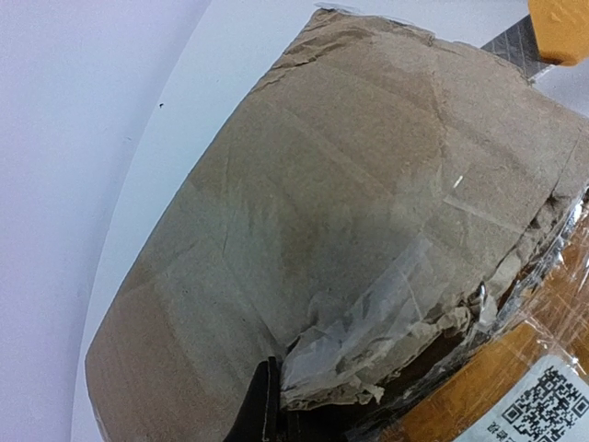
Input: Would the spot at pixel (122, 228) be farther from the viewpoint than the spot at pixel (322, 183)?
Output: yes
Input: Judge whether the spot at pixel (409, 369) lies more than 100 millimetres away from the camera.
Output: no
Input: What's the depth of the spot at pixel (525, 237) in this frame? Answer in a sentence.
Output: In camera coordinates, the spot at pixel (525, 237) has a depth of 62 millimetres.
